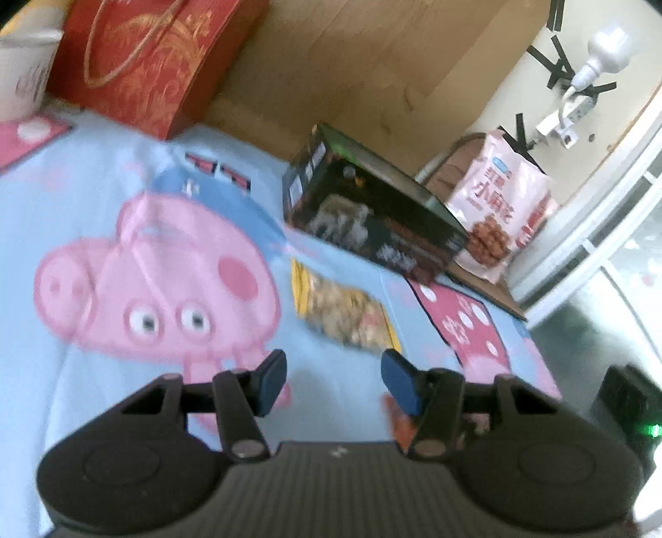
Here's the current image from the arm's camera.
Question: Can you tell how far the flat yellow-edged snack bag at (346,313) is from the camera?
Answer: approx. 0.208 metres

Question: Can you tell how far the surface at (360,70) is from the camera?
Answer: approx. 0.342 metres

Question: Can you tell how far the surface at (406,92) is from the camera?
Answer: approx. 0.370 metres

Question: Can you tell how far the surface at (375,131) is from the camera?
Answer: approx. 0.419 metres

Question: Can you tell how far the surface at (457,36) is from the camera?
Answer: approx. 0.304 metres

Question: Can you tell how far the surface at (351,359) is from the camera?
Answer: approx. 0.209 metres

